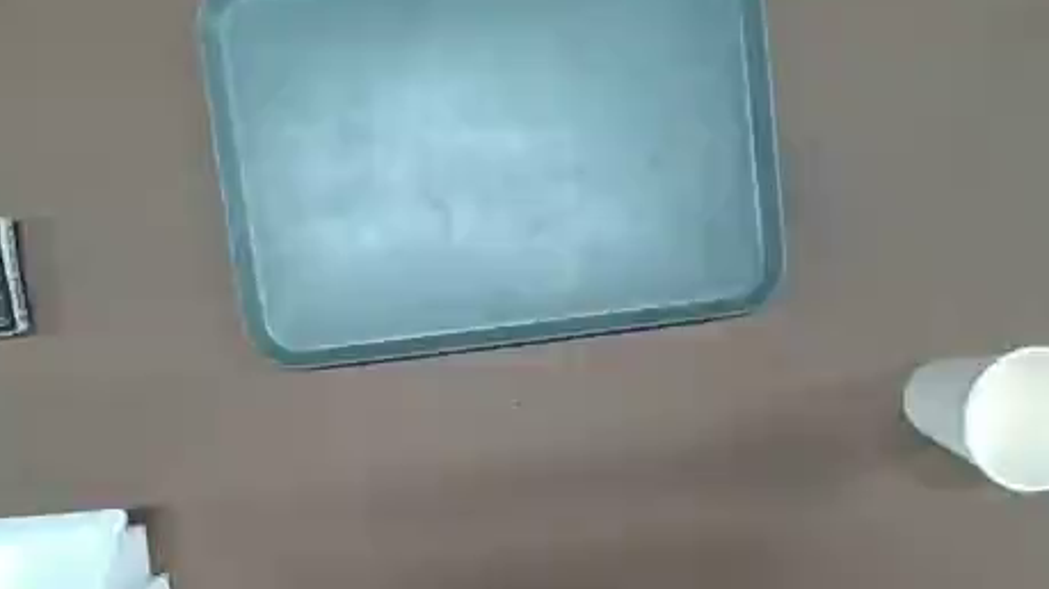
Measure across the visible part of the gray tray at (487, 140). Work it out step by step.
True size ≈ 35.5 cm
Edge pixels: (220, 173), (771, 102)
Apparent size = √((771 - 220)² + (173 - 102)²) = 556 px
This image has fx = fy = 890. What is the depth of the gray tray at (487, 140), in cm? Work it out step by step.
Distance = focal length · true size / apparent size = 890 · 35.5 / 556 = 56.8 cm
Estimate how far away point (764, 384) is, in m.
0.579
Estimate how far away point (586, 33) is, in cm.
55.4
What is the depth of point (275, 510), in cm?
60.2
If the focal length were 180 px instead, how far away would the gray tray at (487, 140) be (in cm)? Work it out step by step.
Distance = focal length · true size / apparent size = 180 · 35.5 / 556 = 11.5 cm
